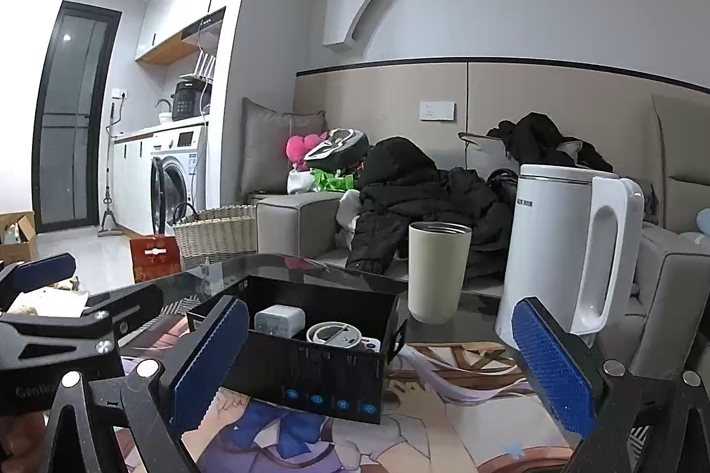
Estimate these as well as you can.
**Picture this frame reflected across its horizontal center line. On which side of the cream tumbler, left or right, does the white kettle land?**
Right

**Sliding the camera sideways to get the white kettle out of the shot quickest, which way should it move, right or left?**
Left

